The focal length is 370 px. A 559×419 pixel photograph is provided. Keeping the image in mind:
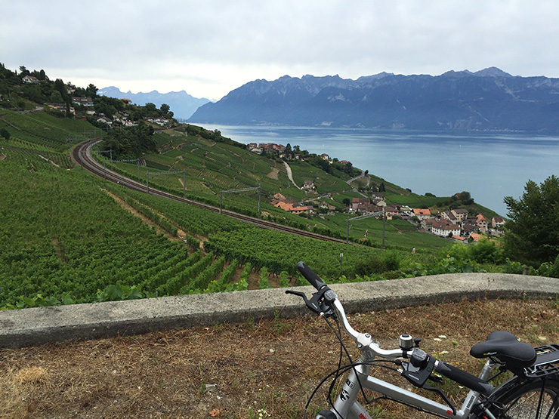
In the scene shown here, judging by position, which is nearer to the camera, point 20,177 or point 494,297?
point 494,297

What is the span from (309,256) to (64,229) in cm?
1812

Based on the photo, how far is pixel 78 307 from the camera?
12.8ft

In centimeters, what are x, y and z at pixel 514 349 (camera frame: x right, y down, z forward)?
(112, 67, 174)

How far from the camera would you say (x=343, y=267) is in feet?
78.5

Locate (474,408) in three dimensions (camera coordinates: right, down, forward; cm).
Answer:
(97, 99, 182)

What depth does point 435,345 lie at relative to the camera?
156 inches

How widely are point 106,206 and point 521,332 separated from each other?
34.7 meters

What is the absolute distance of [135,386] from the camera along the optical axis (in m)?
3.01

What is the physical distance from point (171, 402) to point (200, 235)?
2933cm

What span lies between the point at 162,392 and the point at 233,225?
1363 inches

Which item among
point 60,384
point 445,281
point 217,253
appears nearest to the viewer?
point 60,384

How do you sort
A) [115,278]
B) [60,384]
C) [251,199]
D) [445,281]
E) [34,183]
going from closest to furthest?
[60,384]
[445,281]
[115,278]
[34,183]
[251,199]

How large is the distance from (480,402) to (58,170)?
181 ft

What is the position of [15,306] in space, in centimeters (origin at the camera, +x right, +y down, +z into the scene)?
(-356, 131, 493)

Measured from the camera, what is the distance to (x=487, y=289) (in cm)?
494

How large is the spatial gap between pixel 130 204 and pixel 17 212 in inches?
403

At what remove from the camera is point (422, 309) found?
468cm

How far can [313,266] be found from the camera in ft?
76.4

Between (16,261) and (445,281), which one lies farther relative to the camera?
(16,261)

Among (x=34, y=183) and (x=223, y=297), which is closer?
(x=223, y=297)

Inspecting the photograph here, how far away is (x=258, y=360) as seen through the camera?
3.46m

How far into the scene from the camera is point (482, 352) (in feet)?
5.79
